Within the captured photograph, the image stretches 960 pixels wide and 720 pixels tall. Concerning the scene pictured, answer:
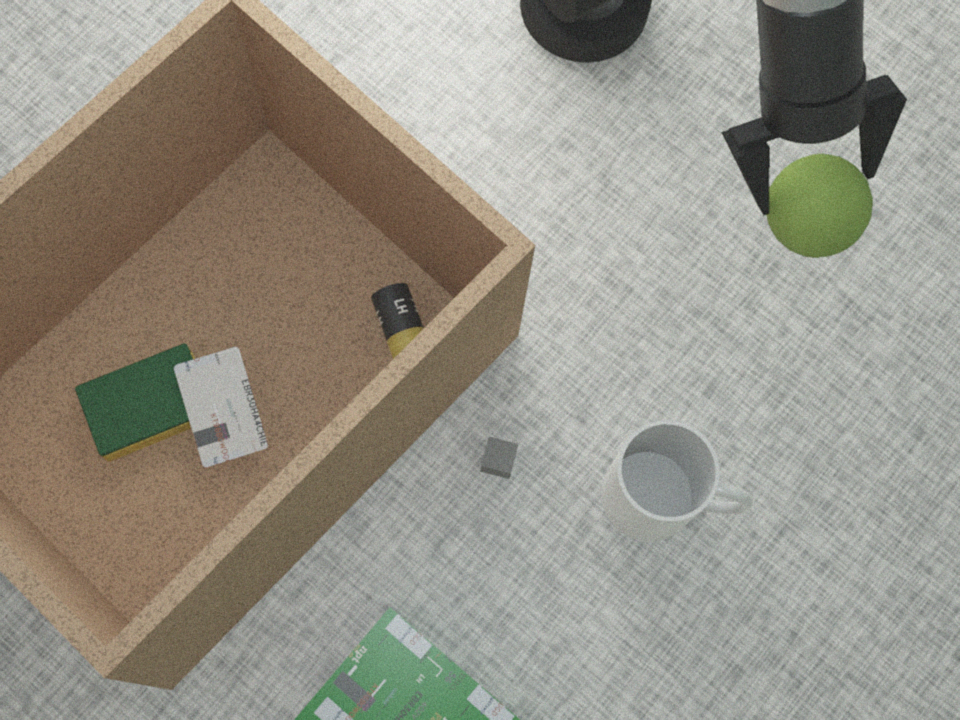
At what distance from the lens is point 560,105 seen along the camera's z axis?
1203mm

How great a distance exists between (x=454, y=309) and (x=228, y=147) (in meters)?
0.335

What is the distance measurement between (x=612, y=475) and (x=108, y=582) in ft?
1.342

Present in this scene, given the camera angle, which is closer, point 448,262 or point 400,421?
point 400,421

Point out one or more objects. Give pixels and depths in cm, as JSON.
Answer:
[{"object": "sponge", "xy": [136, 404], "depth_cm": 108.8}, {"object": "block", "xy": [499, 457], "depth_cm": 109.1}]

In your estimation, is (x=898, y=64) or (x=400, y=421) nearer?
(x=400, y=421)

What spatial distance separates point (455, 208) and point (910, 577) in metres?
0.485

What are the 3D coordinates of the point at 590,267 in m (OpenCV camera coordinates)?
(0.095, -0.080, 1.163)

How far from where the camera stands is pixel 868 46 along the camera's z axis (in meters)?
1.227

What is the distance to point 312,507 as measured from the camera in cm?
97.8

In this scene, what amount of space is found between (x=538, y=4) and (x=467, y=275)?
11.15 inches

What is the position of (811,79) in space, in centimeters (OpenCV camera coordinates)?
(21.9, -18.5, 89.2)

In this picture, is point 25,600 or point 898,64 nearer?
point 25,600

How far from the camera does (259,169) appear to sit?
1176 mm

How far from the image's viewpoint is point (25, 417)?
3.647ft

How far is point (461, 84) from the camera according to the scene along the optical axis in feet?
3.958

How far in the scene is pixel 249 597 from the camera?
1036 mm

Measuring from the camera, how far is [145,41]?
120.9 centimetres
